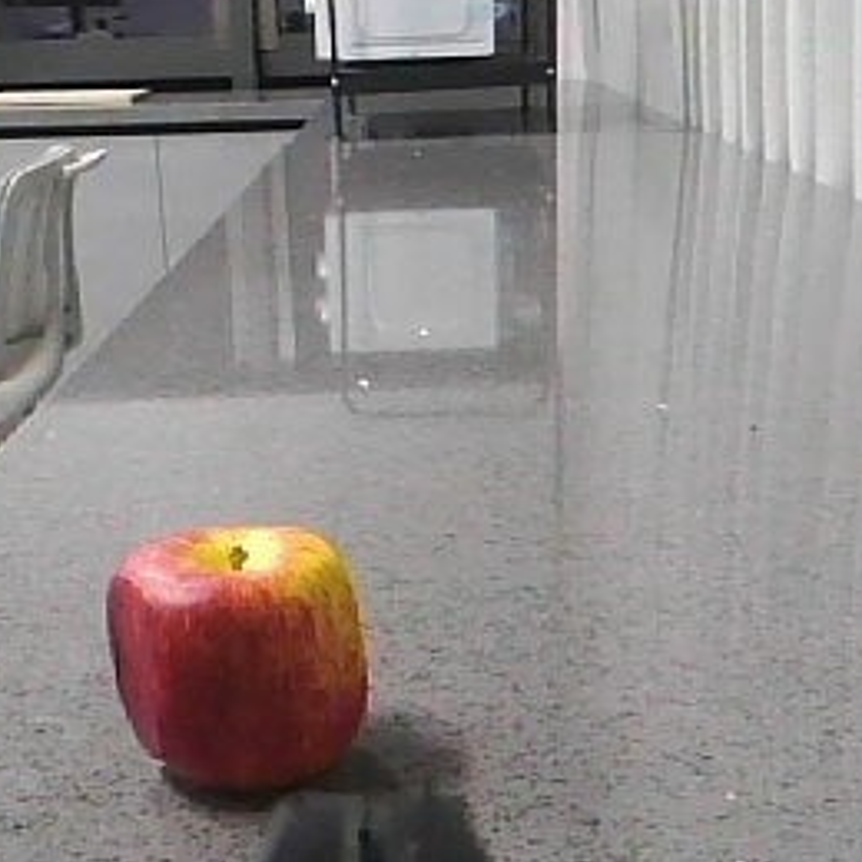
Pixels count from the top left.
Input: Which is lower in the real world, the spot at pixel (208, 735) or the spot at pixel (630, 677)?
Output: the spot at pixel (630, 677)
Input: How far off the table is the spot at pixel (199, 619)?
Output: 0.056 m
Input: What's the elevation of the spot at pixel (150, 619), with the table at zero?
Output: 0.055 m
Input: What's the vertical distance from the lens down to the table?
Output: 0.203 m
